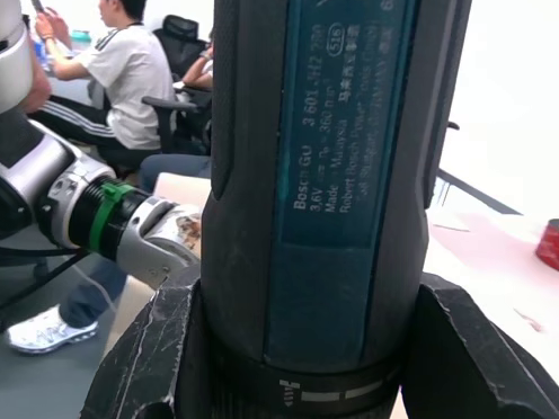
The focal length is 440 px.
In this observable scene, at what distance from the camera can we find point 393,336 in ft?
0.236

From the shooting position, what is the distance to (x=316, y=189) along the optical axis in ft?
0.200

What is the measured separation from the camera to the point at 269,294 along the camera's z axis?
0.216 ft

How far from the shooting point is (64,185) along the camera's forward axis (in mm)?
307

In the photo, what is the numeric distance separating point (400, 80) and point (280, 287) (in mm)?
33

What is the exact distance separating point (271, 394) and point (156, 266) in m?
0.231

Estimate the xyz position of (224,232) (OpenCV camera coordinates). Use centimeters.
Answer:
(-0.8, 0.4, 6.7)

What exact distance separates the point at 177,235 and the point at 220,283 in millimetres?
225

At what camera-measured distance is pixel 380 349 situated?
0.233 ft

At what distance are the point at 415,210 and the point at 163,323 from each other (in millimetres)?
41

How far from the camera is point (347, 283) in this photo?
65mm

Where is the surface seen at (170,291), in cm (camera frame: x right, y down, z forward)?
(-1.9, 1.4, 7.7)

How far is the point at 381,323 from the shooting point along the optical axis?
0.069 metres

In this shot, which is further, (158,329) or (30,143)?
(30,143)

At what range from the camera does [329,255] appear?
0.207 feet

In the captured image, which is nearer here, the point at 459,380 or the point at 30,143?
the point at 459,380

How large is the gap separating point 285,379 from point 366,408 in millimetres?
17

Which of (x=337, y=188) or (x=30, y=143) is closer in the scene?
(x=337, y=188)

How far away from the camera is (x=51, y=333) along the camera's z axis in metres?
1.255

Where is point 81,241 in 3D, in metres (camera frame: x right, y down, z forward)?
(-0.138, 0.022, 0.307)

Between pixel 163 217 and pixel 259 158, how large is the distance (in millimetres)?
249
